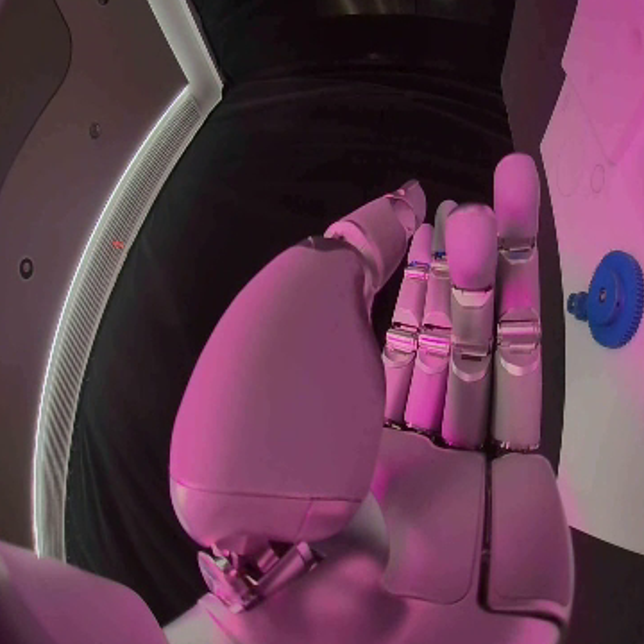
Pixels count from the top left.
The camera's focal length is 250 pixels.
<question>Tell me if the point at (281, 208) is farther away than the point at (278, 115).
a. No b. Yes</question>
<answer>a.</answer>
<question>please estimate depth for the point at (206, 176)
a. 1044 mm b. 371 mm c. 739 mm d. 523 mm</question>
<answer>a.</answer>
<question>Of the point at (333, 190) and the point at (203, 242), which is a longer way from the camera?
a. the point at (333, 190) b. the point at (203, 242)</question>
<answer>b.</answer>
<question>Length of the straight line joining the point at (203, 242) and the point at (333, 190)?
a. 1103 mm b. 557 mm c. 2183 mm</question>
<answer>b.</answer>
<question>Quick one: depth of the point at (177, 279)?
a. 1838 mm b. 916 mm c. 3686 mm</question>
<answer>b.</answer>
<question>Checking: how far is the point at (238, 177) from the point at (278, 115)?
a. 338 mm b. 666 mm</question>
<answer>a.</answer>
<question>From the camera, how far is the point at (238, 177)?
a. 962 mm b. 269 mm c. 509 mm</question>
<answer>a.</answer>
